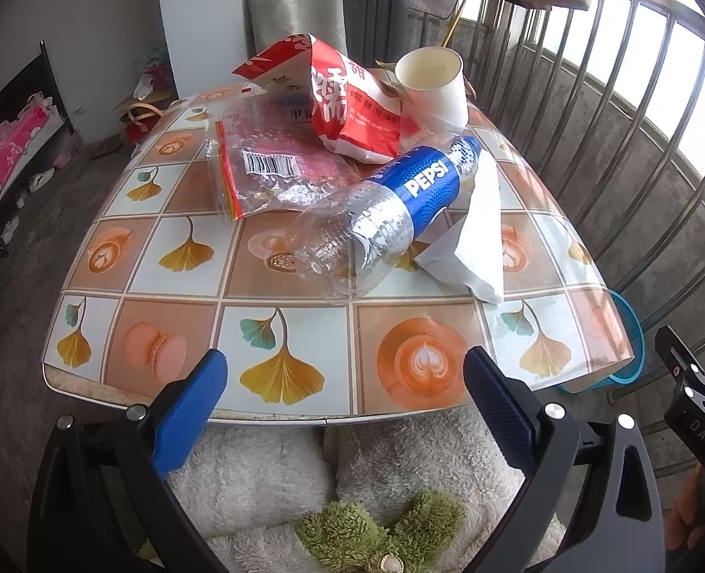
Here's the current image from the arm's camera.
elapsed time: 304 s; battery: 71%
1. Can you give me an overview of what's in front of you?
I'm facing a table with a tiled pattern of ginkgo leaves, coffee cups and macarons, with an empty plastic bottle, a red bag, a clear wrapper, a paper cup and a white tissue on it. My two blue-padded gripper fingers reach in from the bottom, above something fluffy and grey with a green bow. Metal railings stand on the right, and part of a room shows on the left.
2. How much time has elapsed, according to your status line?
304 s
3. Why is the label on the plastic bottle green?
The bottle's label is actually blue, with white lettering.
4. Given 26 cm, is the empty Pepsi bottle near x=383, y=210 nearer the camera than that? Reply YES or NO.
YES.
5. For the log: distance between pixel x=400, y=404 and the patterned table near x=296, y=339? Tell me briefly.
About 8.1 cm.
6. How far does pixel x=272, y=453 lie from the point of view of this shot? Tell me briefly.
22.6 cm or so.
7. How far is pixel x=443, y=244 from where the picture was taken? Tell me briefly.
22.0 cm, roughly.
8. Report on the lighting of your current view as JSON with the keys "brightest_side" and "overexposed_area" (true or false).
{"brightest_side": "right", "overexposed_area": true}
